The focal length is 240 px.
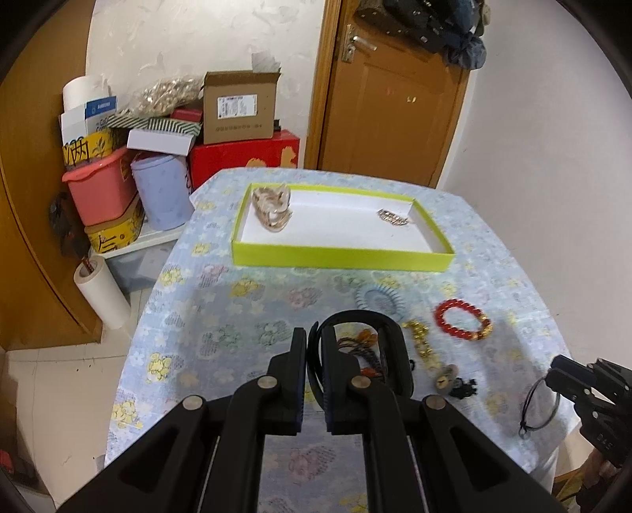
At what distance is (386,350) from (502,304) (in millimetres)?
274

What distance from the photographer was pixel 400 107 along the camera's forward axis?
0.91 meters

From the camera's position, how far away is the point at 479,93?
88.6cm

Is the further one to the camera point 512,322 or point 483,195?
point 483,195

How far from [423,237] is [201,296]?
0.32m

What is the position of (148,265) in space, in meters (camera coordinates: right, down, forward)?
(-0.594, -0.021, 0.734)

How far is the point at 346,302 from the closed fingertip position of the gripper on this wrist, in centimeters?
11.8

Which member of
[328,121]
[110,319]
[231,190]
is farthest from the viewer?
[328,121]

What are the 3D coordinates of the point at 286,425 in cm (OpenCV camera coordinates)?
(-0.8, 4.5, 6.0)

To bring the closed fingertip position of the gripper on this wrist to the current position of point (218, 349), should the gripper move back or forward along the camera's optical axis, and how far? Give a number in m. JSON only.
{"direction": "forward", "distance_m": 0.059}

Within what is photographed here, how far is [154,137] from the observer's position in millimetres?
509

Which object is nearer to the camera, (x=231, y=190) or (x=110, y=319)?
(x=231, y=190)

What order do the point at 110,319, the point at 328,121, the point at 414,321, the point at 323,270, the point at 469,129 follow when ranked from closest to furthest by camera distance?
1. the point at 414,321
2. the point at 323,270
3. the point at 110,319
4. the point at 328,121
5. the point at 469,129

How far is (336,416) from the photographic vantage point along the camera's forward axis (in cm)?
6.3

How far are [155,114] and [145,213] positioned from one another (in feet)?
1.14

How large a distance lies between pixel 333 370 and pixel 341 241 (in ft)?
0.81

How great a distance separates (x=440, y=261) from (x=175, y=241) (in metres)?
0.77

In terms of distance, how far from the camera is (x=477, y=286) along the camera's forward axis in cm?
28.8

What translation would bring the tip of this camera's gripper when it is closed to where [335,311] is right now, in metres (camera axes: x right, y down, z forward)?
(0.022, 0.005, 0.104)

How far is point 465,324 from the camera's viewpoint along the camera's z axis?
0.778 feet

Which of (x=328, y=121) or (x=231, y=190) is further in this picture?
(x=328, y=121)

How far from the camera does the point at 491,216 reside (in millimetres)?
1092

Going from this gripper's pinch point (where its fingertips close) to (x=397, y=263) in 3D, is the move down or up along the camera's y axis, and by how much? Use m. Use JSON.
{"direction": "up", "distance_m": 0.044}

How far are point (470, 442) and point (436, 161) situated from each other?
1.56 meters

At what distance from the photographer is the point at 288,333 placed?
211mm

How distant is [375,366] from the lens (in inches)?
7.55

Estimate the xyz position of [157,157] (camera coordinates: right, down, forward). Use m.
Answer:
(-0.466, -0.341, 0.559)
